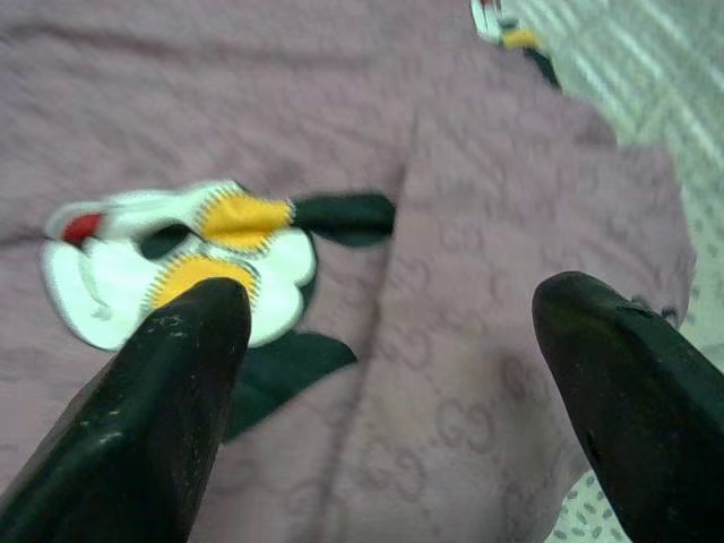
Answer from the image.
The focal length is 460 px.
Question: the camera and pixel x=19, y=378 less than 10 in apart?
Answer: Yes.

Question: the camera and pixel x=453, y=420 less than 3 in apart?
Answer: No.

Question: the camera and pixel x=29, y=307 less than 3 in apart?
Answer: No.

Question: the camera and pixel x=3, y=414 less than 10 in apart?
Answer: Yes.

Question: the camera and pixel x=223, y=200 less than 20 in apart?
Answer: Yes.

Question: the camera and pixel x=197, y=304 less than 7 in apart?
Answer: Yes.

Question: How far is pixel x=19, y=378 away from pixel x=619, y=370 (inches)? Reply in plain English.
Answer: As the crow flies, pixel x=19, y=378 to pixel x=619, y=370 is 6.5 in.

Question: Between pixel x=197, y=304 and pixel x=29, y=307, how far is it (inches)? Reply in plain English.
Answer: Measured in 3D, the distance from pixel x=29, y=307 to pixel x=197, y=304 is 4.6 in.

